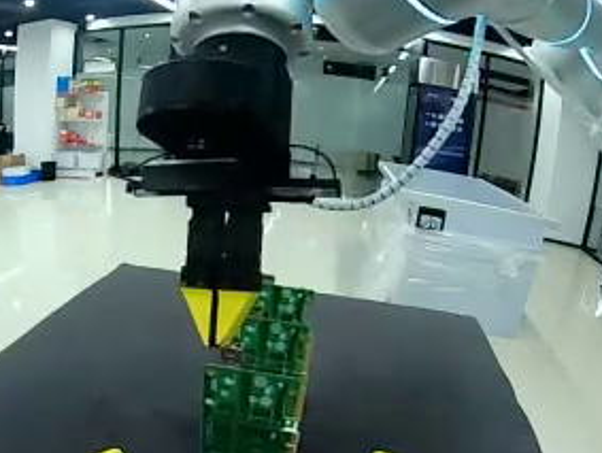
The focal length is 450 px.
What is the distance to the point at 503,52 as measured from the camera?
16.902 feet

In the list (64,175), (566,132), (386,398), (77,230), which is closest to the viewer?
(386,398)

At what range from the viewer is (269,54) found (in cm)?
26.1

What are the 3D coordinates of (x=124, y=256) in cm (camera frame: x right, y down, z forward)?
(-128.8, 19.7, 309.9)

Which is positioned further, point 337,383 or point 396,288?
point 396,288

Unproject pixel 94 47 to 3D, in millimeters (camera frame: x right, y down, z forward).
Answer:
(-2804, -2627, 5501)

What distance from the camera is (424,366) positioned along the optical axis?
59.9 centimetres

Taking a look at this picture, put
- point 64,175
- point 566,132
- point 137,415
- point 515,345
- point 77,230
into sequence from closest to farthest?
point 137,415
point 515,345
point 77,230
point 566,132
point 64,175

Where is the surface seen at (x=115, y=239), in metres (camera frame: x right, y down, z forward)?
(-1.530, 0.078, 3.504)

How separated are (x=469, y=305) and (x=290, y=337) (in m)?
2.31

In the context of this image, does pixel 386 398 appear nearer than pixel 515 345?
Yes

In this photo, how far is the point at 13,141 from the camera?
5570 millimetres

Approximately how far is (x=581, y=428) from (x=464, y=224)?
48.28 inches

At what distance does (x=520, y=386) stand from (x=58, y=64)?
6201 millimetres

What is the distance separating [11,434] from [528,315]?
311.9 centimetres

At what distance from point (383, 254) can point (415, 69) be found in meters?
3.53

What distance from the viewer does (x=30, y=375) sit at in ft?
1.46

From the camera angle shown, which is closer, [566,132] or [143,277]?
[143,277]

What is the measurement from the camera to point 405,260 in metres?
2.40

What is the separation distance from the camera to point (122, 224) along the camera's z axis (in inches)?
155.83

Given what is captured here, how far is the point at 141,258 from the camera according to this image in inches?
122.15

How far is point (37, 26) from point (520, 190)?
6.79 m

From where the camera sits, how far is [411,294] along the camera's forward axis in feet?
7.97
